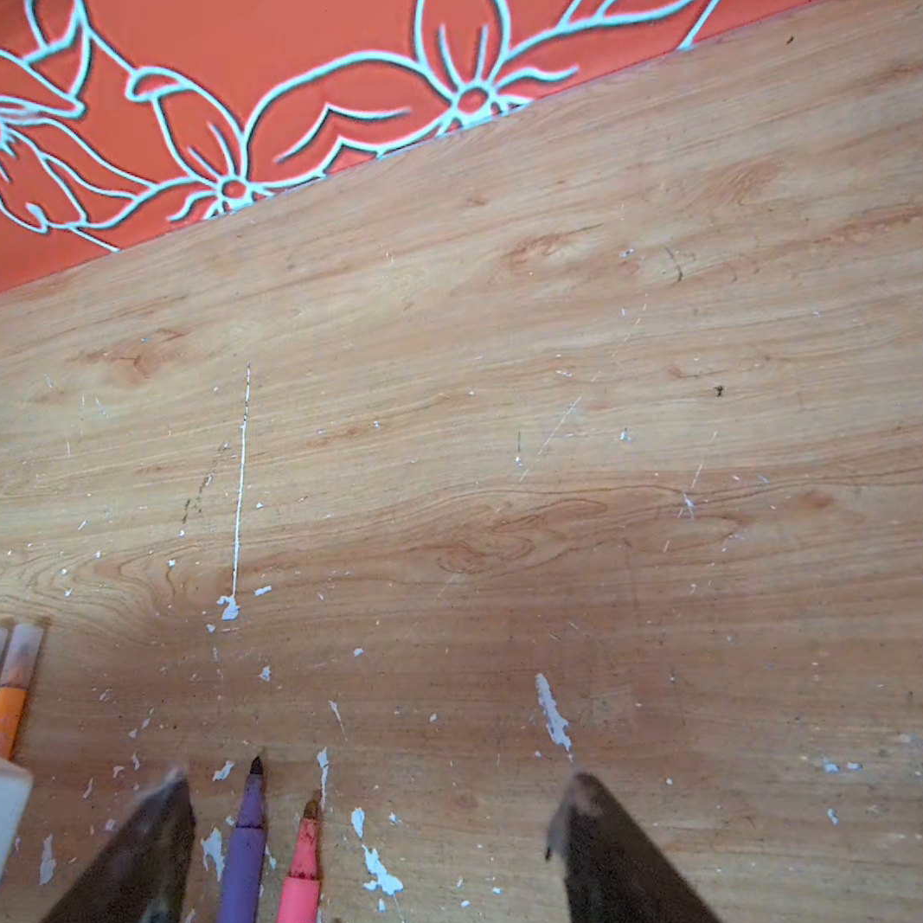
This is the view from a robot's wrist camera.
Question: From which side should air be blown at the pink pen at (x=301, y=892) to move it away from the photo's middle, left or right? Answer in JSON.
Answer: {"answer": "right"}

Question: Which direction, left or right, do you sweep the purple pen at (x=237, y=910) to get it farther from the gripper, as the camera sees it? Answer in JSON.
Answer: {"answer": "left"}

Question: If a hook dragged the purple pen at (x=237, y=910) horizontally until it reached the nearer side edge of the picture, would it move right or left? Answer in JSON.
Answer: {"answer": "left"}

